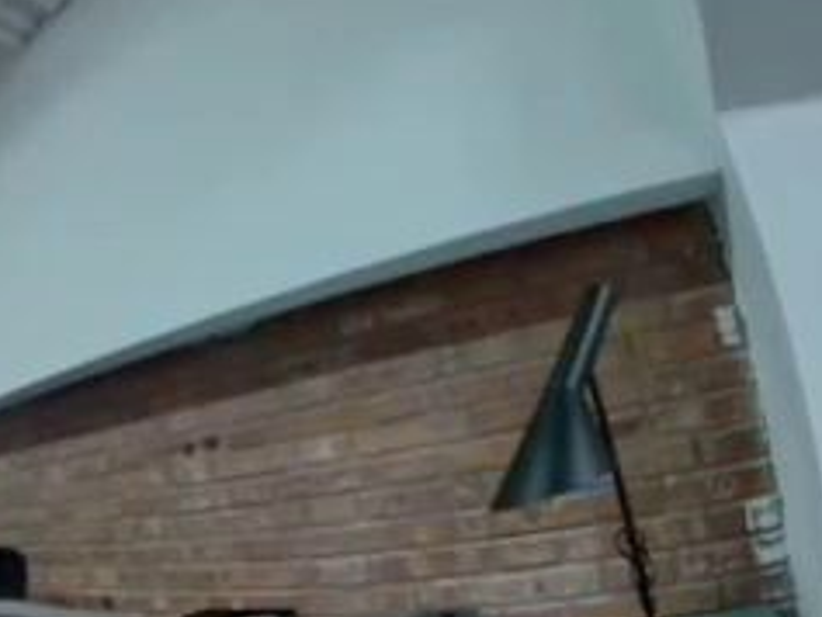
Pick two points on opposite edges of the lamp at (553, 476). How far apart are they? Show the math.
Actual size ~ 13.3 cm
Edges: (500, 485), (620, 466)
Apparent size = sqrt((620 - 500)**2 + (485 - 466)**2) = 121 px
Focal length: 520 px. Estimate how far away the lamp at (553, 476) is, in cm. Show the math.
Depth = focal length * actual size / apparent size = 520 * 13.3 / 121 = 57.2 cm
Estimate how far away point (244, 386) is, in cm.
101.4
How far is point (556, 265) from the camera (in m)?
0.859
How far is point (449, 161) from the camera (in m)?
0.787
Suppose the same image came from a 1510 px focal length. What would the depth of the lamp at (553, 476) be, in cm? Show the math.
Depth = focal length * actual size / apparent size = 1510 * 13.3 / 121 = 166.0 cm
